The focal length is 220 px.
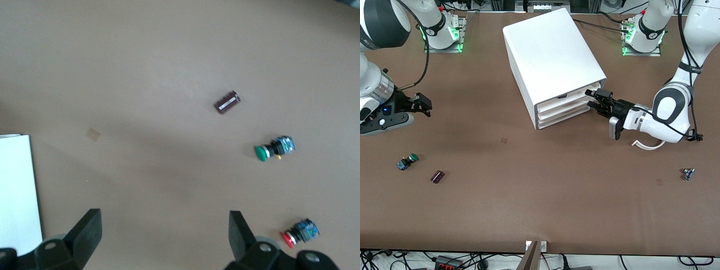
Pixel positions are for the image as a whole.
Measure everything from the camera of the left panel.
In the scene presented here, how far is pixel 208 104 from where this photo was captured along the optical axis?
50.1 cm

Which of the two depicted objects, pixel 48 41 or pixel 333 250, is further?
pixel 333 250

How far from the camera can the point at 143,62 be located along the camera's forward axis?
49.0 centimetres

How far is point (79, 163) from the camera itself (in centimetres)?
52.3

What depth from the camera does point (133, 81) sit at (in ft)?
1.63

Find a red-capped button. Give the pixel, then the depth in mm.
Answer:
(298,233), 519 mm

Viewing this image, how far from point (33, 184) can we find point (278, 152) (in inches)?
22.91

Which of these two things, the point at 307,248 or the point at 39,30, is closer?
the point at 39,30

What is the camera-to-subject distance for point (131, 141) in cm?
51.4

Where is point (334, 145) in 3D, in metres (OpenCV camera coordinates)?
(0.363, 0.023, 0.510)

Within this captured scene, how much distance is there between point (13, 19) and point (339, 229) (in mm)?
915

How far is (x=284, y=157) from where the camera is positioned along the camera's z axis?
51.6 centimetres

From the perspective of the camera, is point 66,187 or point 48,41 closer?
point 48,41

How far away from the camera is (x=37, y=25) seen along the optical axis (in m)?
0.48

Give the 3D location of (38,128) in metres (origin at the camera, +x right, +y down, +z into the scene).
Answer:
(-0.338, -0.019, 0.513)

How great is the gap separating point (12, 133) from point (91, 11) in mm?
341

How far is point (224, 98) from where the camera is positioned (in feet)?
1.57

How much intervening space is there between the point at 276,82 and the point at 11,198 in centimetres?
63.1
